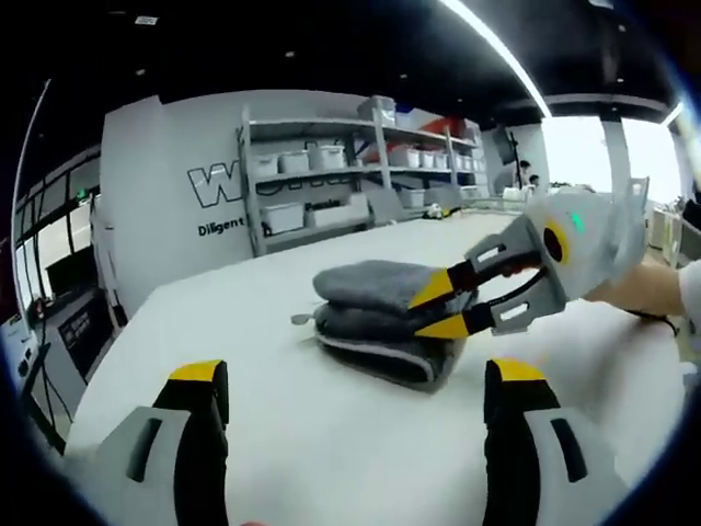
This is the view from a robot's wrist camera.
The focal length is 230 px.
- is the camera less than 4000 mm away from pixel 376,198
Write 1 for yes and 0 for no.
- 1
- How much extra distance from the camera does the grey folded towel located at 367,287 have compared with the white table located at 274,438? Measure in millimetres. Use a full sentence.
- The range offset of the grey folded towel located at 367,287 beyond the white table located at 274,438 is 114 mm.
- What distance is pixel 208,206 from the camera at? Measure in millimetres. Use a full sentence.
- The z-distance from the camera to pixel 208,206 is 2064 mm.
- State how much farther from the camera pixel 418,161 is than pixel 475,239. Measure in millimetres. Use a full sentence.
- Taking pixel 475,239 as the reference, pixel 418,161 is farther away by 2263 mm.
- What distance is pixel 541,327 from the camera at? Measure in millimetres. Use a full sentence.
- In camera coordinates, pixel 541,327 has a depth of 211 mm.
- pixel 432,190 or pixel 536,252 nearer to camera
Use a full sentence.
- Between pixel 432,190 and pixel 536,252, the one more in the foreground is pixel 536,252.
